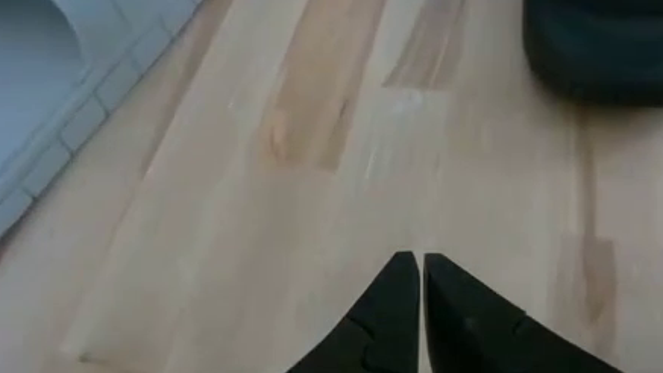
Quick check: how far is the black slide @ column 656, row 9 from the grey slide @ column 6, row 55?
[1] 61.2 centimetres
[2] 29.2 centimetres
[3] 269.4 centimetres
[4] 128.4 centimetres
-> 2
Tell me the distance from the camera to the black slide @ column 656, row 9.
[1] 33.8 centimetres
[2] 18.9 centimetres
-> 2
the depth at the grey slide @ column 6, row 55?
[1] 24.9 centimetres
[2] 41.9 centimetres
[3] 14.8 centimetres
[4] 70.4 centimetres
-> 1
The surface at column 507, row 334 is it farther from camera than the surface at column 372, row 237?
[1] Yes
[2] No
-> 2
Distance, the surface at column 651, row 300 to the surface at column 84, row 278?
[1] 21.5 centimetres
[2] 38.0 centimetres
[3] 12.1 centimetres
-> 1
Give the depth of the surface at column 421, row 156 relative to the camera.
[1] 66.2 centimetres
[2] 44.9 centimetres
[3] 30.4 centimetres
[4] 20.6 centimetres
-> 4
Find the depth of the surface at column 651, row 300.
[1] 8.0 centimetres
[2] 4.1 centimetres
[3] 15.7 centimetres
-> 3
